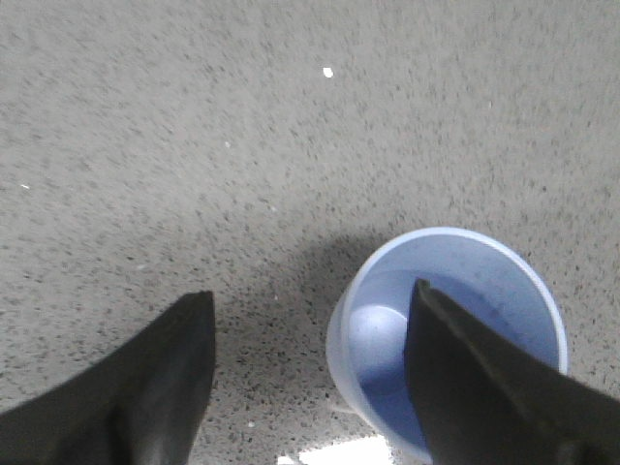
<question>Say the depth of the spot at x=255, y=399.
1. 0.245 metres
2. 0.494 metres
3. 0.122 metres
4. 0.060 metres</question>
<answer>1</answer>
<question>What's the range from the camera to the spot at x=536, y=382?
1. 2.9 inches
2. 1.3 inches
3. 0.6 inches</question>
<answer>1</answer>
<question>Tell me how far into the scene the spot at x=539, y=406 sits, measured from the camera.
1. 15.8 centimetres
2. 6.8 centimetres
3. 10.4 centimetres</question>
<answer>2</answer>
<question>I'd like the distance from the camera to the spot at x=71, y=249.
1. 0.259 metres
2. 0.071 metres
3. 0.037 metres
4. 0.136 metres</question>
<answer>1</answer>
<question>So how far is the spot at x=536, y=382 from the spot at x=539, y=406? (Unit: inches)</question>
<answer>0.3 inches</answer>
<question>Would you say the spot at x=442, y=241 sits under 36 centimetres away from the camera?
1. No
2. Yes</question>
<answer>2</answer>
